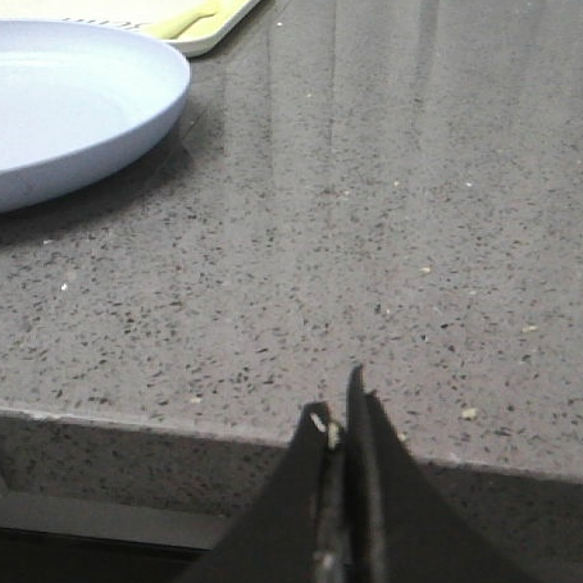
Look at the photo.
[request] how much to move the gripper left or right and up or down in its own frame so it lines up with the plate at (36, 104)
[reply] 6.7 inches left, 1.4 inches up
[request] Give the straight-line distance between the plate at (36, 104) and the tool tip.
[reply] 12.6 inches
